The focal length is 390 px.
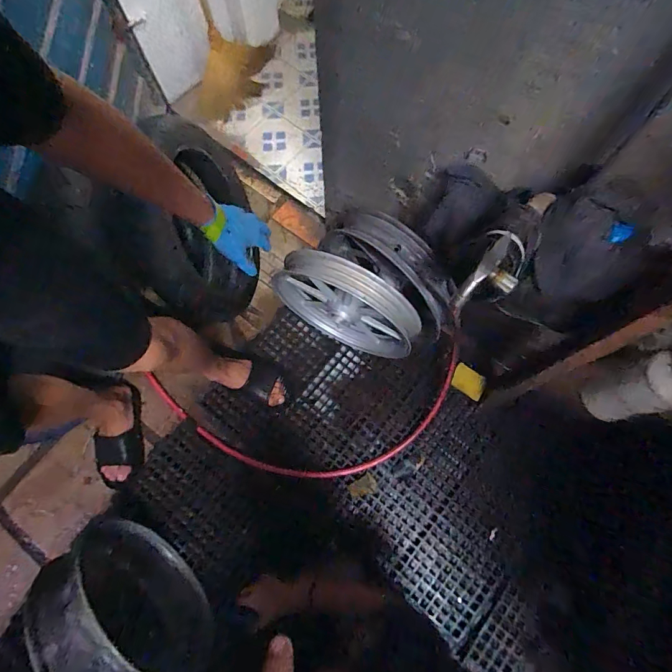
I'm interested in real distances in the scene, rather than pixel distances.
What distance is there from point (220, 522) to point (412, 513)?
505 mm

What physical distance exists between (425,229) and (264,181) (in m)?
0.751

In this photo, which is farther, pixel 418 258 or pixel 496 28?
pixel 418 258

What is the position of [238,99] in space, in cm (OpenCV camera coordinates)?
(-35.7, -86.7, 143.4)

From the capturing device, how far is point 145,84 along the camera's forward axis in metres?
1.271

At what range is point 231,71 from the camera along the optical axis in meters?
1.429

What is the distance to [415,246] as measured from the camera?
2.725 ft

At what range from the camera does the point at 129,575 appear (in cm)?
89.1

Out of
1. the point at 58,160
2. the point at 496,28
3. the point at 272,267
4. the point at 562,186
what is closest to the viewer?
the point at 58,160

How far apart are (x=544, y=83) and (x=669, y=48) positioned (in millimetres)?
132

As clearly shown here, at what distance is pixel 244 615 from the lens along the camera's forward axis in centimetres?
87.0

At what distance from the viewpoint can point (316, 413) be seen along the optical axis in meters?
1.116

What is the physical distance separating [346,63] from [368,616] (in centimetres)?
116.2

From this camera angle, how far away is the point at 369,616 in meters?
0.912

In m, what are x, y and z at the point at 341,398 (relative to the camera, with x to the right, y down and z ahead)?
(0.015, 0.181, 1.133)

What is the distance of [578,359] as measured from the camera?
2.158 feet

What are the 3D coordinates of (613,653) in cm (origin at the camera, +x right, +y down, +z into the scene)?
(61.6, 70.3, 86.8)

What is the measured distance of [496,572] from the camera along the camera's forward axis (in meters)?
0.979

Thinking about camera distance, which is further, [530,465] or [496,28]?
[530,465]

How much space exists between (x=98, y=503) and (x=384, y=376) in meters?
0.860

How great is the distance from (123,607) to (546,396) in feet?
3.626

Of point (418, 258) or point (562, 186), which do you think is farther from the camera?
point (418, 258)

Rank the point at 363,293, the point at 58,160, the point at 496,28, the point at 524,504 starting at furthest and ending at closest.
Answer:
1. the point at 524,504
2. the point at 363,293
3. the point at 496,28
4. the point at 58,160
